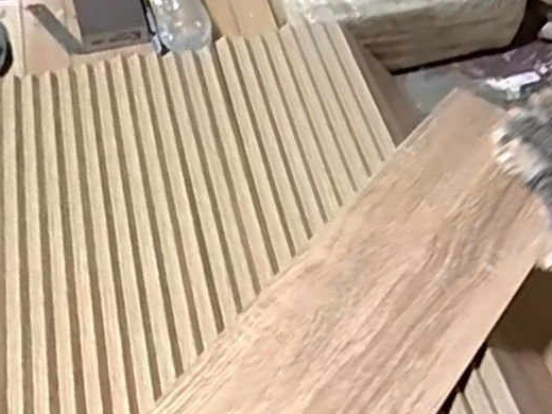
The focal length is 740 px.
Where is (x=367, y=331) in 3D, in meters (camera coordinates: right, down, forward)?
(0.059, 0.080, 0.478)

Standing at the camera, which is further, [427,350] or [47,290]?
[47,290]

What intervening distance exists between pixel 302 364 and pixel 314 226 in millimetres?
125

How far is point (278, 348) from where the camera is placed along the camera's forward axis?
1.546 feet

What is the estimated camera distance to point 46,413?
46.4 cm

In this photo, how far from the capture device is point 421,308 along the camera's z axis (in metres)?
0.489

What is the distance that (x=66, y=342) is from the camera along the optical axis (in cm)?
49.3

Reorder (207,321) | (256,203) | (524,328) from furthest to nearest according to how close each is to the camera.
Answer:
(524,328) → (256,203) → (207,321)

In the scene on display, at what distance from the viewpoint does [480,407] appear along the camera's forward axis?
1.521 feet

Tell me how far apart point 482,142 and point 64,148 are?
13.13 inches

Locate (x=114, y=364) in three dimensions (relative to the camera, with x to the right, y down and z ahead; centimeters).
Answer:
(-10.2, 9.9, 48.4)

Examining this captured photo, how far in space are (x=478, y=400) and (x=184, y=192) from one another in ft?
0.859

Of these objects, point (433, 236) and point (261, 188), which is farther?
point (261, 188)

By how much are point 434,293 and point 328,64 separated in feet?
0.895

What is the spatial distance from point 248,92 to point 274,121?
41 mm

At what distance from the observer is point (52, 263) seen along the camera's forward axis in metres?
0.532

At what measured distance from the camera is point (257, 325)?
0.482 metres

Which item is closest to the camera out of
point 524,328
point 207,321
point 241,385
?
point 241,385

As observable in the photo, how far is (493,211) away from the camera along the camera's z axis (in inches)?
21.43

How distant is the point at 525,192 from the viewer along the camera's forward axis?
557 mm

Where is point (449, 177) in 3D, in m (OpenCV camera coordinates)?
(0.134, -0.022, 0.567)

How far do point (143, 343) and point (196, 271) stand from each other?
0.063m
